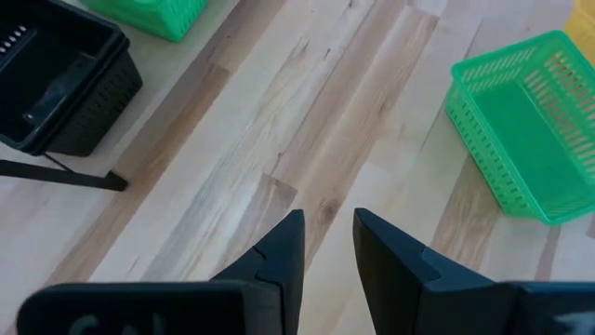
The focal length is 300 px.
For the black basket seen at (59, 42) to get to the green basket seen at (522, 98), it must be dragged across the image to the right.
Moving the yellow basket seen at (577, 23) over to the black basket seen at (59, 42) requires a horizontal shift in the frame to the left.
The vertical direction in the picture that takes the green basket seen at (522, 98) to the black basket seen at (59, 42) is up.
The vertical direction in the picture that takes the green basket seen at (522, 98) to the yellow basket seen at (577, 23) is up.
